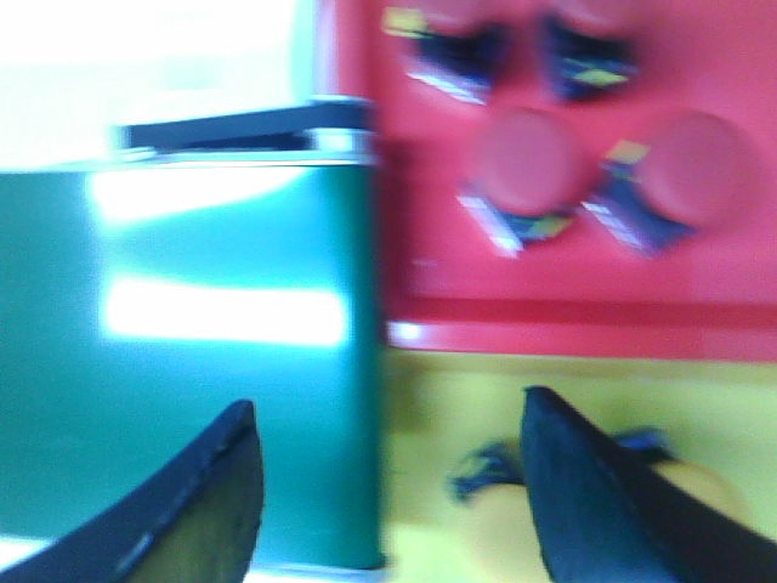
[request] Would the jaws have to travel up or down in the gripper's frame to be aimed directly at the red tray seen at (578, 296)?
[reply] Down.
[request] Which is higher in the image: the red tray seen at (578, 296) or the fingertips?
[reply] The red tray seen at (578, 296).
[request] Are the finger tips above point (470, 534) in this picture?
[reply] Yes.
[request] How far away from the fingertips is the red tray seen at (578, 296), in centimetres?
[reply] Around 18.3 cm.
